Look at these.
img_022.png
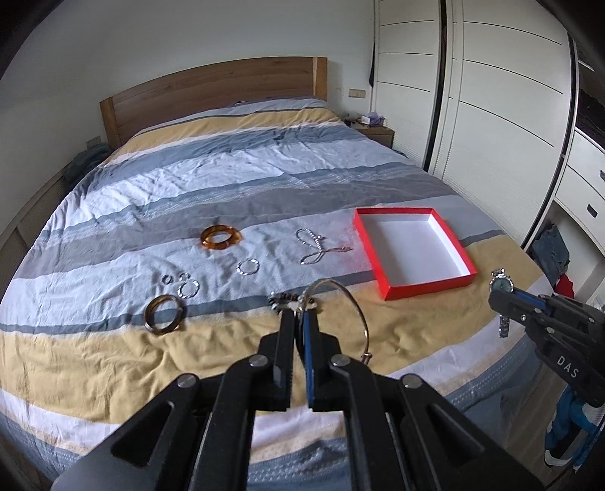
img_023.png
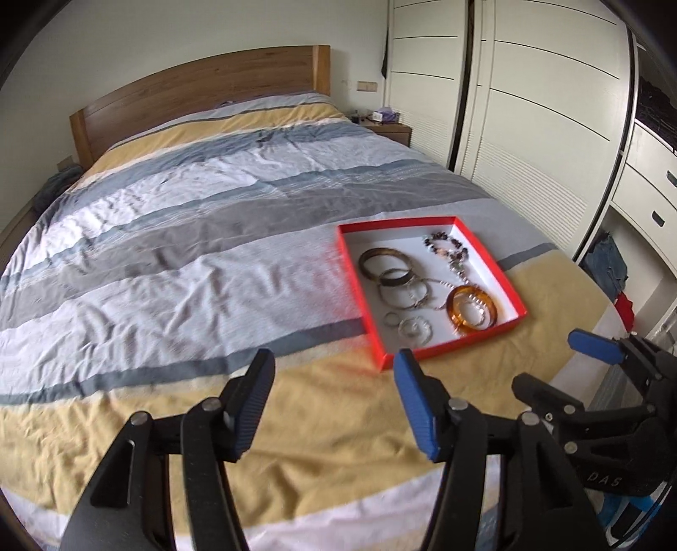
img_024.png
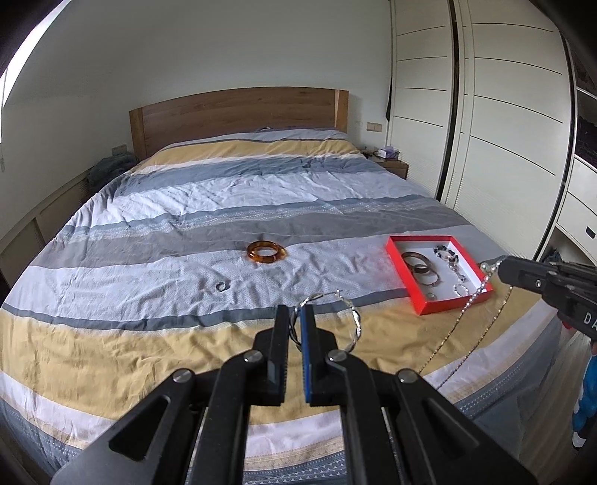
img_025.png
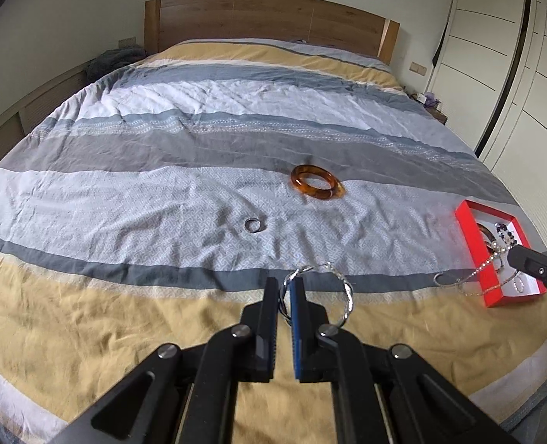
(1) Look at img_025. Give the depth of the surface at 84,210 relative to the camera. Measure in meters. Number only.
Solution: 0.27
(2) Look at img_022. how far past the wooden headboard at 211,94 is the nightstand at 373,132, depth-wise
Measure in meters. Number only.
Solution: 0.27
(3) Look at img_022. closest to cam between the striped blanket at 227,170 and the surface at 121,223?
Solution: surface at 121,223
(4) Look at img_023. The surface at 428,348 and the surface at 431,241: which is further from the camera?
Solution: surface at 431,241
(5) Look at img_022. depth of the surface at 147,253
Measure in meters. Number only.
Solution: 0.43
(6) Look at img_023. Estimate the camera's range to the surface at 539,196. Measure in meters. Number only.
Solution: 0.88
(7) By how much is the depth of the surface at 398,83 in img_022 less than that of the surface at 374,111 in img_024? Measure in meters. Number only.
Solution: 0.43
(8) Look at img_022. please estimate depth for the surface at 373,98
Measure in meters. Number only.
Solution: 1.76
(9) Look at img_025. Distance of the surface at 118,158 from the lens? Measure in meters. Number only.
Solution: 0.37
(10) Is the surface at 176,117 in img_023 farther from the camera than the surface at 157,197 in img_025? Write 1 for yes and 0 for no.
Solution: 1
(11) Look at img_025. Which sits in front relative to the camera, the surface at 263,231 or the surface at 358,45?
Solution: surface at 263,231
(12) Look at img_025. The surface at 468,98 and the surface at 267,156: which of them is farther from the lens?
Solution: surface at 468,98
